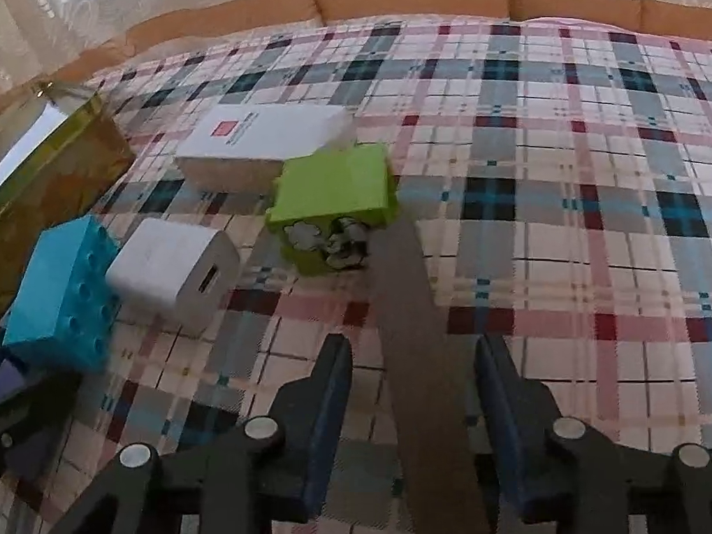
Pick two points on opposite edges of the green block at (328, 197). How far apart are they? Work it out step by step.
Real span ≈ 4.3 cm
Opposite edges: (322, 150), (339, 269)
Span in the image = √((339 - 322)² + (269 - 150)²) = 120 px
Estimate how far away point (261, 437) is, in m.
0.071
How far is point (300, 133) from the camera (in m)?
0.172
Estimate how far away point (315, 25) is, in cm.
30.8
